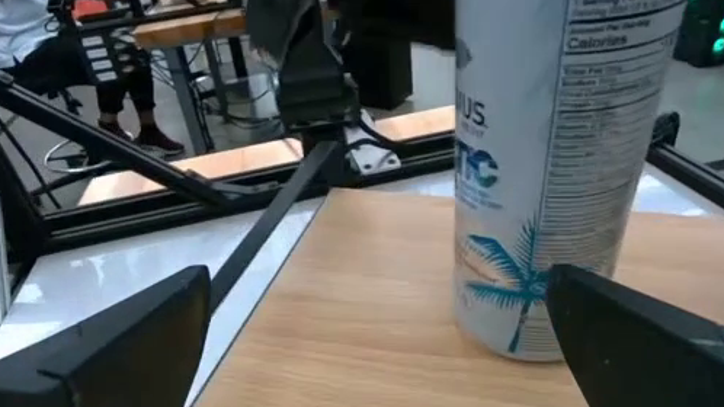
Operator: 0.044 m forward along the gripper axis — would that still leave it short of the can located at 569,15?
Robot: no
Operator: In the wrist camera image, what side-to-side and up-down translation aligns the tool tip with the can located at 569,15? Answer in a sentence.
Robot: You'd go 0.043 m right and 0.060 m up.
